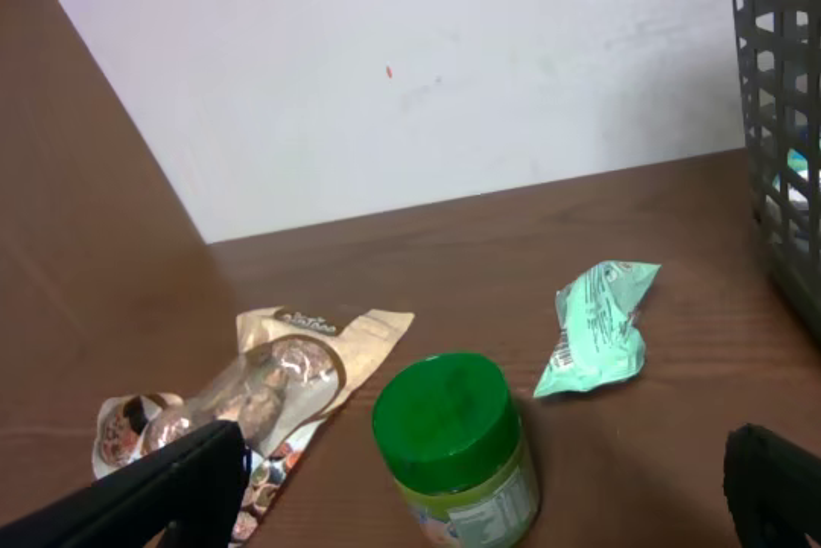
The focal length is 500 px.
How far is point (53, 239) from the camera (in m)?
0.528
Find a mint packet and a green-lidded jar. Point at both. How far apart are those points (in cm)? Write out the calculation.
Mint packet: pixel (599, 349), depth ≈ 29.3 cm
Green-lidded jar: pixel (447, 433), depth ≈ 21.3 cm
Offset across the image ≈ 8.8 cm
Depth offset = 29.3 - 21.3 = 8.0 cm
Straight-line distance = √(offset across the image² + depth offset²) = √(8.8² + 8.0²) = 11.9 cm
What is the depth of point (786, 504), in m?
0.075
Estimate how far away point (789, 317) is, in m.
0.331
